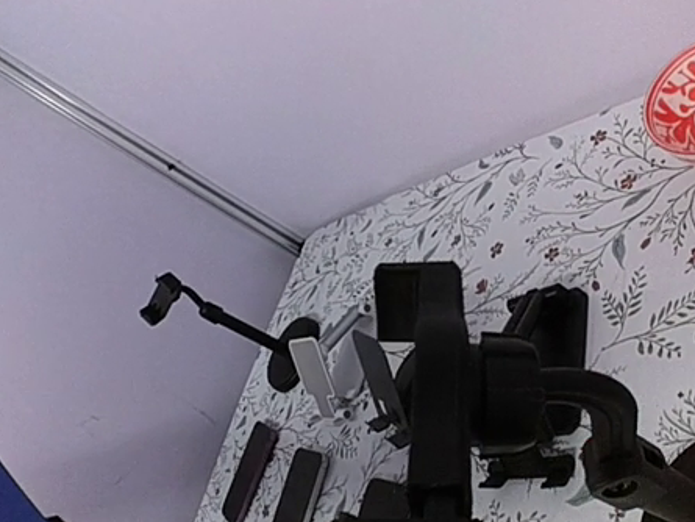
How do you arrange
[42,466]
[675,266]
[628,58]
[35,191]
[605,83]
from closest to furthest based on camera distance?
[675,266], [628,58], [605,83], [42,466], [35,191]

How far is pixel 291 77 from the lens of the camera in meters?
0.62

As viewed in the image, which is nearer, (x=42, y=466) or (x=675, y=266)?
(x=675, y=266)

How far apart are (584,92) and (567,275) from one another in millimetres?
201

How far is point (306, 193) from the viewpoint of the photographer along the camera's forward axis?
857mm

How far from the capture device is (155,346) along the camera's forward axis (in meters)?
0.86

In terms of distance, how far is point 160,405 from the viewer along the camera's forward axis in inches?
33.15

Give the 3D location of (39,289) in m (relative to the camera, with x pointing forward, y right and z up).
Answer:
(0.770, -0.502, -0.043)

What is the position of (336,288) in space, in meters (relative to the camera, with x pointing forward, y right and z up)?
(0.752, -0.015, -0.038)

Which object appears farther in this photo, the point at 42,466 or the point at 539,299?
the point at 42,466

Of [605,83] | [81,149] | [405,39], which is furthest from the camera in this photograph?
[81,149]

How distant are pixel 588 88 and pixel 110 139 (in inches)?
30.32

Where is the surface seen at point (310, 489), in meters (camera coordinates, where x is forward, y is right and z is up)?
(0.531, -0.043, -0.242)

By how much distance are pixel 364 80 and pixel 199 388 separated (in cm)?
58.6

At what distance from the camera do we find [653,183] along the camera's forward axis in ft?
1.20

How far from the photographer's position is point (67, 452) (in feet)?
2.44

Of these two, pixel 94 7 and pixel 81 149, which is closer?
pixel 94 7

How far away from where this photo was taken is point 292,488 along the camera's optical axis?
561mm

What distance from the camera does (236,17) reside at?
1.845 ft

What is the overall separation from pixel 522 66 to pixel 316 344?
35.2 cm

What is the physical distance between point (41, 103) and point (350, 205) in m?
0.58

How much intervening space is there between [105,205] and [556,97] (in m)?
0.72

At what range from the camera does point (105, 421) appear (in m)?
0.79
